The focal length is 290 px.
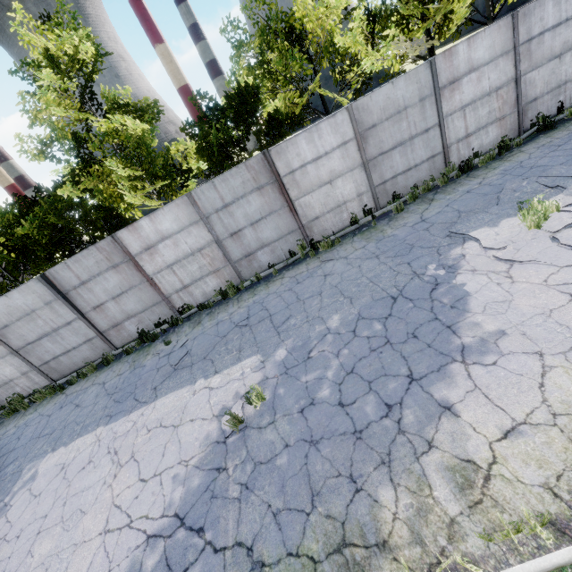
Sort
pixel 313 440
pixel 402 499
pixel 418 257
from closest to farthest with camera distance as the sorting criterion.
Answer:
pixel 402 499 < pixel 313 440 < pixel 418 257

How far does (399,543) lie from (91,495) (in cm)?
608

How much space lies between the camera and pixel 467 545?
3.02 meters

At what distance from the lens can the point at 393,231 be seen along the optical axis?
9.09 metres

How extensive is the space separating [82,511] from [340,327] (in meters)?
6.42

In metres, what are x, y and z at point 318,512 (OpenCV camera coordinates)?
(0.44, 3.06, 3.86)

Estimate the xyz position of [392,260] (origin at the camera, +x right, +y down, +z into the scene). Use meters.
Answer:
(2.92, -0.70, 7.81)

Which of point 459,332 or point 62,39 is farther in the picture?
point 62,39

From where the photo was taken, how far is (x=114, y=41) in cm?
6169

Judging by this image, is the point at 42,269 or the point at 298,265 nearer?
the point at 298,265

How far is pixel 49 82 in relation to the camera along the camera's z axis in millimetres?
8906

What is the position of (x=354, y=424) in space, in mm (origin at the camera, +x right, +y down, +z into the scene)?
(1102, 2240, 4609)

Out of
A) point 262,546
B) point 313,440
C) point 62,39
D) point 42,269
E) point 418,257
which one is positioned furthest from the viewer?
point 42,269

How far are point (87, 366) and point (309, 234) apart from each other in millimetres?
9581

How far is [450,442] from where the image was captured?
3820 millimetres

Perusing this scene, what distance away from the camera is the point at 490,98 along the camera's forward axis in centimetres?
979

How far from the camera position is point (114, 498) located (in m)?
5.58

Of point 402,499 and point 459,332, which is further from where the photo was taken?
point 459,332

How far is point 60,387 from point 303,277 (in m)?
9.80

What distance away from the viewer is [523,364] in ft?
13.8

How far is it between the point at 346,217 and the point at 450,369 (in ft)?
23.7

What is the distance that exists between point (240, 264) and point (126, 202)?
17.8 ft

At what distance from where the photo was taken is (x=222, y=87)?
72.6 metres
